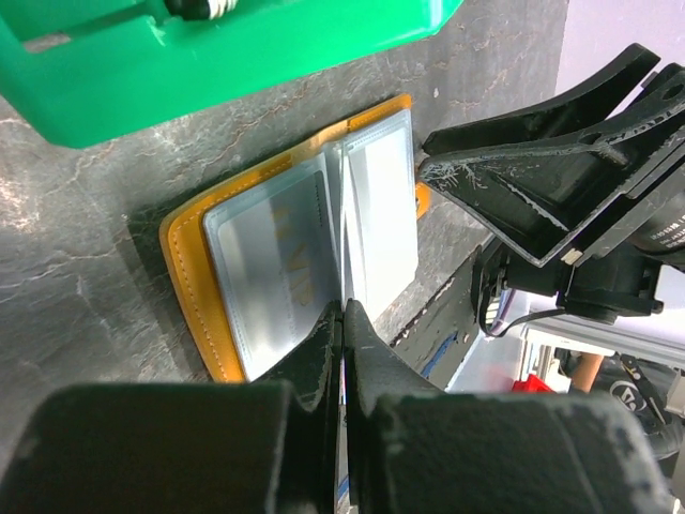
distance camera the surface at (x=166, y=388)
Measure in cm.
Close to 3.4 cm.
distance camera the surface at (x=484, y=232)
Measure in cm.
Close to 42.7 cm.
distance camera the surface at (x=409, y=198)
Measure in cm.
Close to 21.2 cm.
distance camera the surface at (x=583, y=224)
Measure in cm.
Close to 20.3 cm.
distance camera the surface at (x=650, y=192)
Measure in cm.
Close to 19.0 cm.
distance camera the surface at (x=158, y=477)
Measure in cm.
Close to 3.0 cm.
